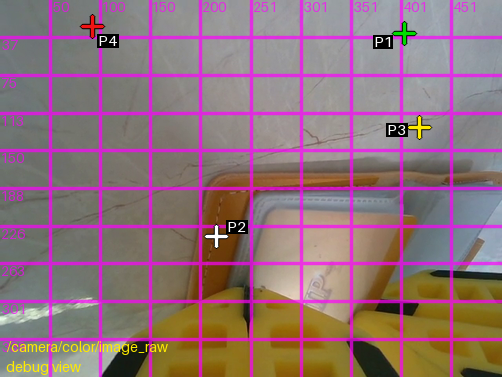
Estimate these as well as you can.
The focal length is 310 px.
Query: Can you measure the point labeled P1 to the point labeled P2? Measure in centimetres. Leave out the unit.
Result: 7.4
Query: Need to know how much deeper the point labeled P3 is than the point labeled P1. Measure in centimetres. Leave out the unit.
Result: 2.5
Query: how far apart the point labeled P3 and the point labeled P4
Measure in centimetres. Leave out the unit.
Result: 10.4
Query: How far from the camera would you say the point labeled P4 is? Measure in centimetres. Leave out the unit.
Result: 4.8
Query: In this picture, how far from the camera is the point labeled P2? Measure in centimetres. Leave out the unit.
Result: 8.1
